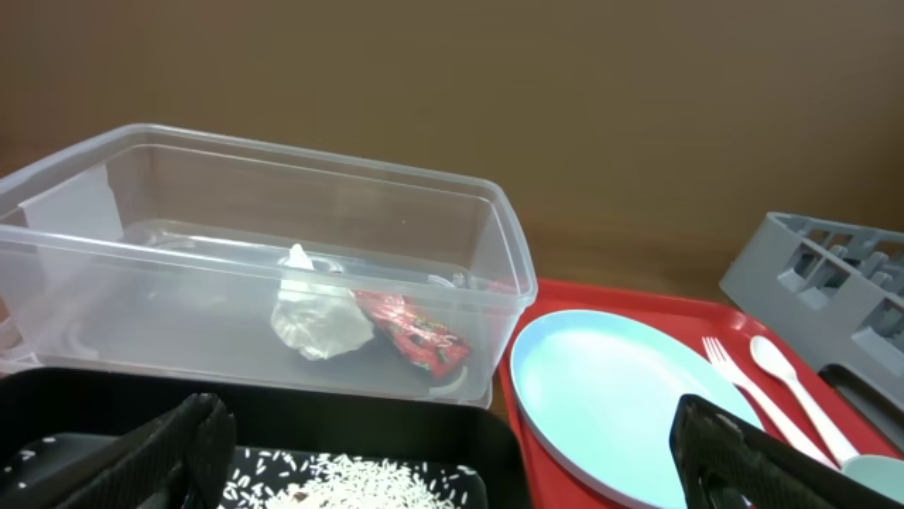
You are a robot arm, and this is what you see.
Input: whats the distance gripper tips -> the black rectangular tray located at (64, 403)
In cm, please. Tell me briefly.
Output: roughly 25.6 centimeters
Input: whats the distance gripper tips -> the red printed wrapper located at (434, 348)
In cm, please. Tell me briefly.
Output: roughly 18.7 centimeters
Input: whats the distance gripper tips -> the white fork located at (721, 361)
In cm, please. Tell me briefly.
Output: roughly 40.4 centimeters
Input: whats the distance gripper tips -> the plate located at (603, 372)
In cm, please. Tell me briefly.
Output: roughly 31.0 centimeters
